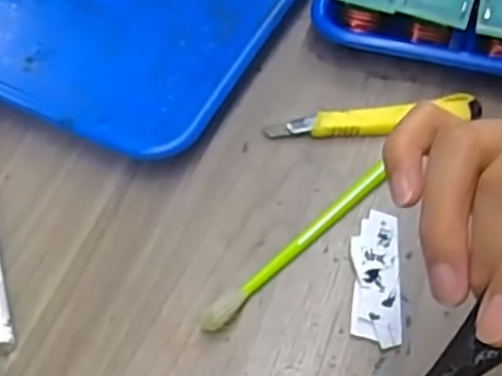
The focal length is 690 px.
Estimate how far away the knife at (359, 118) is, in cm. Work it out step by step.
Edges: (264, 135), (481, 106)
Real size parallel to the image plane ~ 14.0 cm
Size in pixels = sqrt((481 - 264)**2 + (135 - 106)**2) = 219 px
Distance from the camera = focal length * real size / size in pixels = 690 * 14.0 / 219 = 44.1 cm
